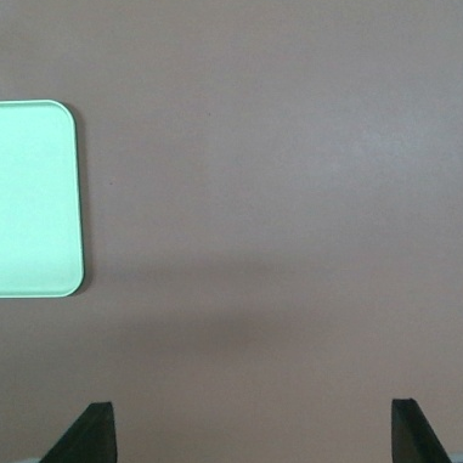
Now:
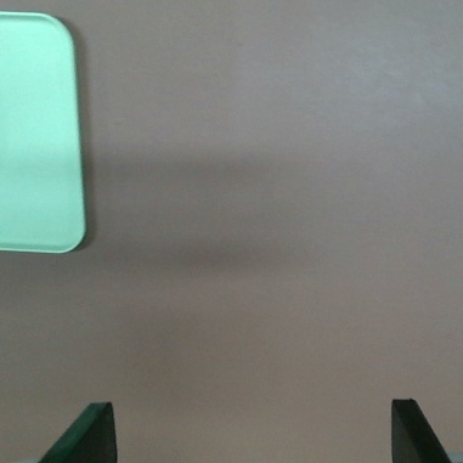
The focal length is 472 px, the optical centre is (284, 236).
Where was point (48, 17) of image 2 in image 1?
[53, 102]
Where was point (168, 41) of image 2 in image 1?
[150, 116]
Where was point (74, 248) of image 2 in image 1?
[73, 292]
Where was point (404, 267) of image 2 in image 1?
[361, 292]
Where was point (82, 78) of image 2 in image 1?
[80, 149]
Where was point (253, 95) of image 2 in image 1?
[221, 154]
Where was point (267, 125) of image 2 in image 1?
[234, 178]
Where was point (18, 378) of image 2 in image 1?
[21, 421]
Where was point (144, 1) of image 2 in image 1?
[130, 87]
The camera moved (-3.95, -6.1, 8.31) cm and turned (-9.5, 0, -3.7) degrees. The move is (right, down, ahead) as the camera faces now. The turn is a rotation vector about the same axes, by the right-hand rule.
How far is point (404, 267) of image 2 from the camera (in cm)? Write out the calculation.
Same point in image 1: (361, 292)
Lens distortion: small
Without the rotation = (361, 292) rotated by (9.5, 0, 3.7) degrees = (359, 218)
Disparity in y = 218 - 267 = -49 px
Pixels from centre = 218 - 236 = -18 px
Depth = (focal length * move down - pixels from centre * move ahead) / disparity = (472 * (-6.1) - (-18) * 8.31) / (-49) = (-2879.2 - (-149.58)) / (-49) = -2729.62 / (-49) = 55.7 cm
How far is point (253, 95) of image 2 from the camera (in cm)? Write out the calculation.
Same point in image 1: (221, 154)
Lens distortion: small
Without the rotation = (221, 154) rotated by (9.5, 0, 3.7) degrees = (226, 66)
Disparity in y = 66 - 95 = -29 px
Pixels from centre = 66 - 236 = -170 px
Depth = (focal length * move down - pixels from centre * move ahead) / disparity = (472 * (-6.1) - (-170) * 8.31) / (-29) = (-2879.2 - (-1412.7)) / (-29) = -1466.5 / (-29) = 50.6 cm
